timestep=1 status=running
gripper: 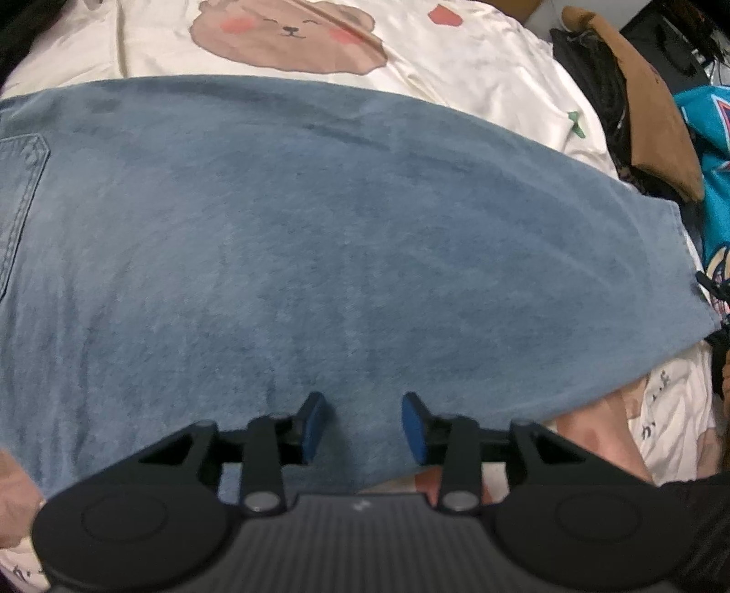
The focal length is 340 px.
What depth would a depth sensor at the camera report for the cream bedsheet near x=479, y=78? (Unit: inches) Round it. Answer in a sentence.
From the viewpoint of this photo, the cream bedsheet near x=479, y=78 is 12 inches away.
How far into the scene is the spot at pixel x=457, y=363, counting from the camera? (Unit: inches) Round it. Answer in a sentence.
Along the camera's viewing axis, the spot at pixel x=457, y=363 is 8 inches out.
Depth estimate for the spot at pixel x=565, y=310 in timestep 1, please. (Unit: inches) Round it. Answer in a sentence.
The spot at pixel x=565, y=310 in timestep 1 sits 9 inches from the camera.
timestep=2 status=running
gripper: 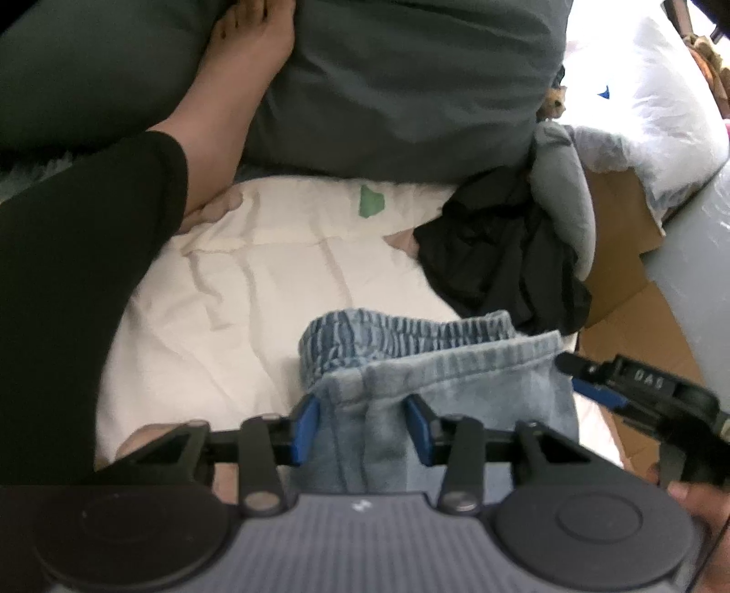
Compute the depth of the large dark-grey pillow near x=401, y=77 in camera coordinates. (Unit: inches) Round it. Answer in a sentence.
Seen from the camera, the large dark-grey pillow near x=401, y=77 lies at a depth of 12 inches.
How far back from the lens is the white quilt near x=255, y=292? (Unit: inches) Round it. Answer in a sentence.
The distance between the lens and the white quilt near x=255, y=292 is 10 inches.
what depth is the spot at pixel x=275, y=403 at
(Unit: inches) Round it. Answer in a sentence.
The camera is separated from the spot at pixel x=275, y=403 by 9 inches.
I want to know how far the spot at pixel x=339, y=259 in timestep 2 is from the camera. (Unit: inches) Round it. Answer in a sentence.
From where the picture was taken, the spot at pixel x=339, y=259 in timestep 2 is about 13 inches away.
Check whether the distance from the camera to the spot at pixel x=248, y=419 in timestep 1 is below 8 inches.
yes
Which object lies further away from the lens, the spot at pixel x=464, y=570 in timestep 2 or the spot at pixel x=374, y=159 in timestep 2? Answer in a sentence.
Given the spot at pixel x=464, y=570 in timestep 2 and the spot at pixel x=374, y=159 in timestep 2, the farther one from the lens is the spot at pixel x=374, y=159 in timestep 2.
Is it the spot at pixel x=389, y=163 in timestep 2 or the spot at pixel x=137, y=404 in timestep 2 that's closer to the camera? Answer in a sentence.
Of the spot at pixel x=389, y=163 in timestep 2 and the spot at pixel x=137, y=404 in timestep 2, nearest the camera position is the spot at pixel x=137, y=404 in timestep 2.
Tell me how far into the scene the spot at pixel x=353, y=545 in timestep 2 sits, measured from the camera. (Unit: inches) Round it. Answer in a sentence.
From the look of it, the spot at pixel x=353, y=545 in timestep 2 is 2 inches from the camera.
